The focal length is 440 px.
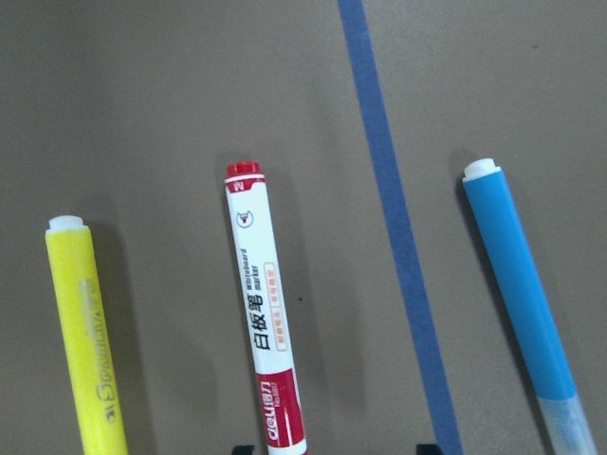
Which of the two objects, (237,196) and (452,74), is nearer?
(237,196)

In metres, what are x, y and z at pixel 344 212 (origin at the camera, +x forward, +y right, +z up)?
(0.181, 0.017, 0.007)

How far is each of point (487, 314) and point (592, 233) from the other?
0.057m

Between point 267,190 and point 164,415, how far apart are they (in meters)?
0.101

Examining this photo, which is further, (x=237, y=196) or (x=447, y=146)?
(x=447, y=146)

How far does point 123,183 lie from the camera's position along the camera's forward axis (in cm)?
17.8

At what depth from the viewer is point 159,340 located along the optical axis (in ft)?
0.584

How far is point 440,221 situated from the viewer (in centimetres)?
18.3

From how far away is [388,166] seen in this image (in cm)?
18.2

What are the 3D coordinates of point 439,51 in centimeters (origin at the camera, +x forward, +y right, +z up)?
(18.3, 5.7, 7.4)

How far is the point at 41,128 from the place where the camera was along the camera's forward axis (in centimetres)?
17.6

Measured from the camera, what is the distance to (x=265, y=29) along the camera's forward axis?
0.180 meters

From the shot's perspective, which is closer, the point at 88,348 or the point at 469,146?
the point at 88,348

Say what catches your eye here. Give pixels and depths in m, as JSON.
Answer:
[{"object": "yellow marker", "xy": [83, 332], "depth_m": 0.163}, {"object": "blue pen", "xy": [524, 302], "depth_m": 0.170}, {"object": "red pen", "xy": [264, 318], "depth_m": 0.164}]

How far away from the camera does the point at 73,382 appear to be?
164mm

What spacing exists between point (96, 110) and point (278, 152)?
0.246 feet

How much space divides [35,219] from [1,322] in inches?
1.72

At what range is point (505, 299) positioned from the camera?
17.7 cm
